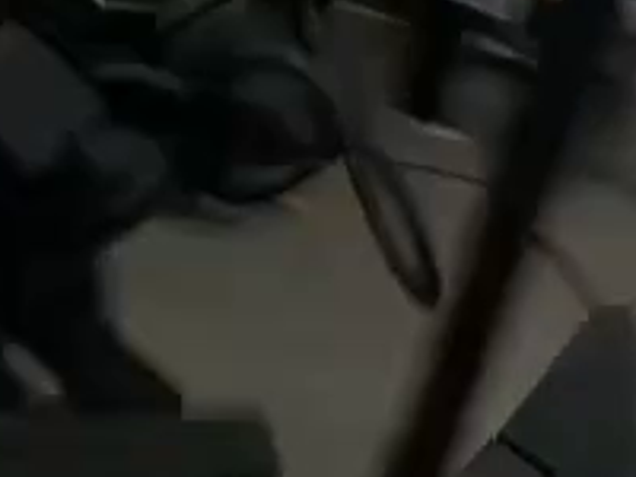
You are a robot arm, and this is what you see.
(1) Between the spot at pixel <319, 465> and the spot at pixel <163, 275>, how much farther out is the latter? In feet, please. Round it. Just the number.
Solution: 3
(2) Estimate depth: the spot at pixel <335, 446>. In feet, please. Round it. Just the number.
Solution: 10
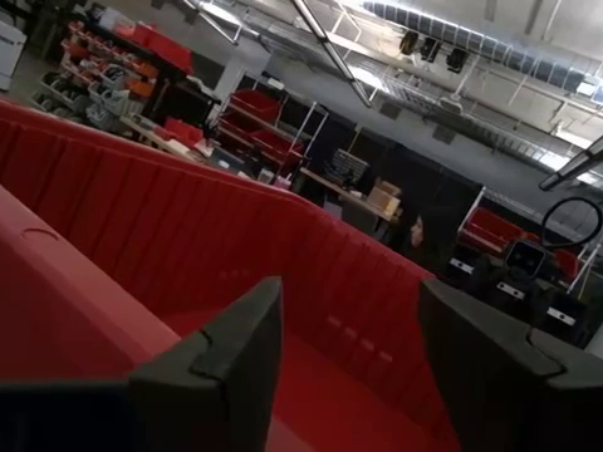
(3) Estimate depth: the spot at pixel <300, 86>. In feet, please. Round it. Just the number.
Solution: 18
